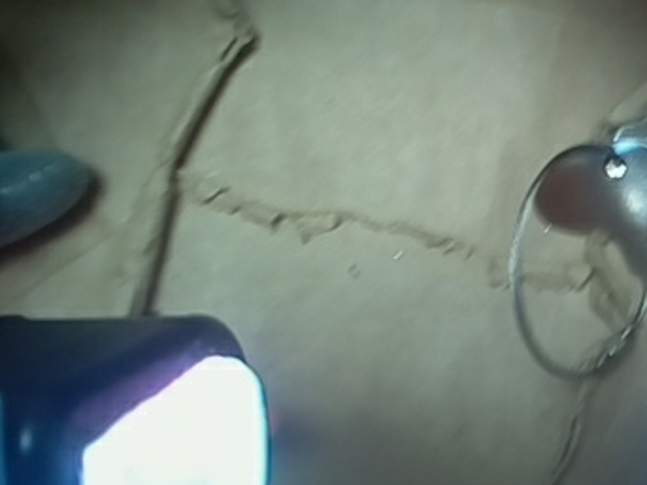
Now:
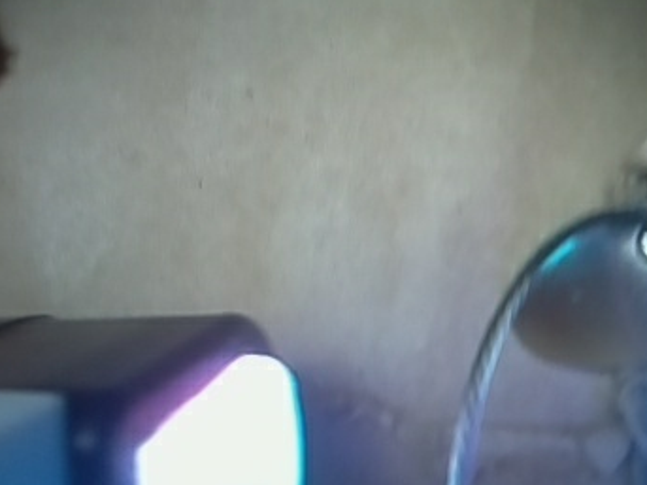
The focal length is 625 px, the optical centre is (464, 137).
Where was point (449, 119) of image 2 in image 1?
[507, 92]
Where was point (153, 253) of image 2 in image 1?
[343, 155]
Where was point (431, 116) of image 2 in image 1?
[496, 89]
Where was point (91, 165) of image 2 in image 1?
[307, 105]
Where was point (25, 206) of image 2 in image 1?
[270, 126]
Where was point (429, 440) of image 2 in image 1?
[487, 261]
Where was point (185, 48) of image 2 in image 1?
[359, 41]
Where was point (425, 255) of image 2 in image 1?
[490, 165]
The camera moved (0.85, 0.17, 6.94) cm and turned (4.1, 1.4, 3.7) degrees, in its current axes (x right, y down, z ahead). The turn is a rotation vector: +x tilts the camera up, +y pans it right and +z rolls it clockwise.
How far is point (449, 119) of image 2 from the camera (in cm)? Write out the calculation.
Match in image 1: (507, 92)
Lens distortion: small
With the camera's turn undone = (507, 92) rotated by (-4.1, -1.4, -3.7) degrees = (490, 135)
Shift in x = 490 - 449 = 41 px
Pixels from centre = 490 - 464 = 26 px
Depth = (focal length * move right - pixels from centre * move ahead) / shift = (625 * 0.85 - 26 * 6.94) / 41 = (531.25 - 180.44) / 41 = 350.81 / 41 = 8.6 cm
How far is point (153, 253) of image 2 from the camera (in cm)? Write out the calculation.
Match in image 1: (343, 155)
Lens distortion: small
With the camera's turn undone = (343, 155) rotated by (-4.1, -1.4, -3.7) degrees = (329, 208)
Shift in x = 329 - 153 = 176 px
Pixels from centre = 329 - 464 = -135 px
Depth = (focal length * move right - pixels from centre * move ahead) / shift = (625 * 0.85 - (-135) * 6.94) / 176 = (531.25 - (-936.9)) / 176 = 1468.15 / 176 = 8.3 cm
